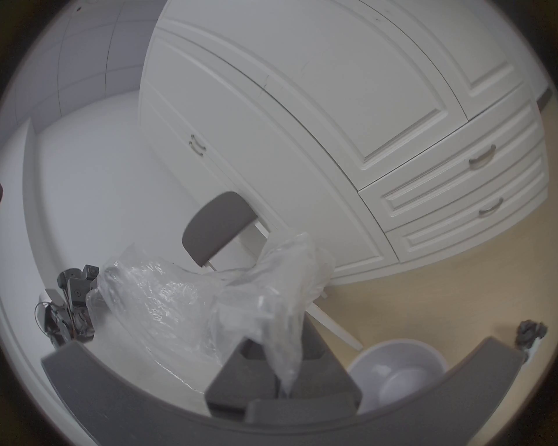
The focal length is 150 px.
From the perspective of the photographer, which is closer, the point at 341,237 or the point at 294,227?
the point at 341,237

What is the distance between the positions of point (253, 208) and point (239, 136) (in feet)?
1.08

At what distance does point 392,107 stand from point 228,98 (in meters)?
0.52

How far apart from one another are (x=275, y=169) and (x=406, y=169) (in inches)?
16.56

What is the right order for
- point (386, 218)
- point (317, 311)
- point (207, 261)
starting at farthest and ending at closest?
1. point (207, 261)
2. point (386, 218)
3. point (317, 311)

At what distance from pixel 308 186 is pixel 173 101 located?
0.79 meters

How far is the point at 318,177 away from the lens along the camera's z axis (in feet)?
1.56

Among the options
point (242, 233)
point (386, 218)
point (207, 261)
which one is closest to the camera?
point (386, 218)

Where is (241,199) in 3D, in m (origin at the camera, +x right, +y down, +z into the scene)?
(-0.169, -0.108, 0.659)

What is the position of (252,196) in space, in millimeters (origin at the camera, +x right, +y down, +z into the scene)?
(-116, -123, 665)

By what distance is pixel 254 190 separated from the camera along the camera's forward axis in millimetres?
639

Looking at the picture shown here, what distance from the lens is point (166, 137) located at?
2.288ft

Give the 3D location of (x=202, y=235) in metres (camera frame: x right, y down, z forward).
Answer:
(-0.359, 0.053, 0.657)

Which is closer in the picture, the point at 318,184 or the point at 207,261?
the point at 318,184

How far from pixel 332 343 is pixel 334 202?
0.59m

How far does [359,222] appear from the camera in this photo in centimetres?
50.0

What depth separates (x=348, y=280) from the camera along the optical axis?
721 mm

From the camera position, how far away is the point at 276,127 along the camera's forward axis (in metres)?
0.43

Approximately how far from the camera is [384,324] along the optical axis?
17.02 inches

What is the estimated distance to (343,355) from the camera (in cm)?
44.2

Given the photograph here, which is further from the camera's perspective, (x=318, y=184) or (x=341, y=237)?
(x=341, y=237)

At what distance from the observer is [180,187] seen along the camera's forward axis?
915mm

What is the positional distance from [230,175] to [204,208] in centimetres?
19.6
